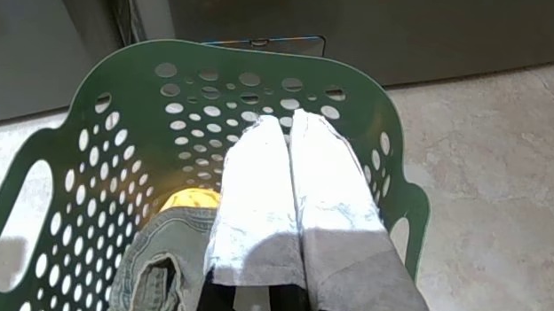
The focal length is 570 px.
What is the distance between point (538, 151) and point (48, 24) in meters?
0.68

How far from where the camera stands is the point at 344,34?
2.398ft

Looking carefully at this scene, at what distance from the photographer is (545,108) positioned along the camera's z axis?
85.6 centimetres

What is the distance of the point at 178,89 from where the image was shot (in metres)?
0.56

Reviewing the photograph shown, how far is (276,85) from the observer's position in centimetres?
53.5

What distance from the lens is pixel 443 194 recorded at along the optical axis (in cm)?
79.9

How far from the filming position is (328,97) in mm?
530

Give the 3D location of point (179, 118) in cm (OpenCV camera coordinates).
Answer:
(-10.4, -3.9, 60.2)

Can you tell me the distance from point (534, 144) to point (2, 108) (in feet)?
2.49

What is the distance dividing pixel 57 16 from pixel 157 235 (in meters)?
0.30

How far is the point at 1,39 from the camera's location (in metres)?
0.68

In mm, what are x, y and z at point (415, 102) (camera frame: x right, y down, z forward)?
(203, -79, 865)

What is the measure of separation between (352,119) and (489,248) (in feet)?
1.15

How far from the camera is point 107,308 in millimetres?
617

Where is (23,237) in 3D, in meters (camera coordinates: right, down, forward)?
(-0.343, 0.112, 0.752)

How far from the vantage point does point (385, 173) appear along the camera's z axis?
0.50m

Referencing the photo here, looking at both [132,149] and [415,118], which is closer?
[132,149]

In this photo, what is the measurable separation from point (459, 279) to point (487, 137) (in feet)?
0.71

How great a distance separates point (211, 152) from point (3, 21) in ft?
0.96
